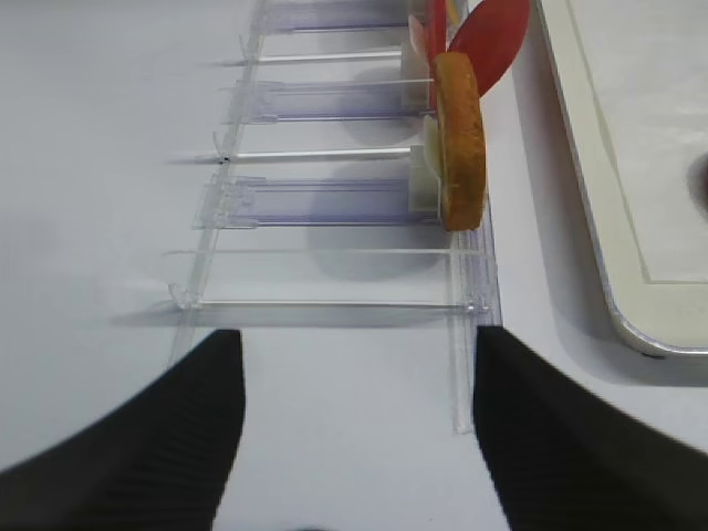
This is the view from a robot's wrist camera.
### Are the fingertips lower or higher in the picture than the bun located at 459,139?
Lower.

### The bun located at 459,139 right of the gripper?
Yes.

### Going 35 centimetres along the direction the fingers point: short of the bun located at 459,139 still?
No.

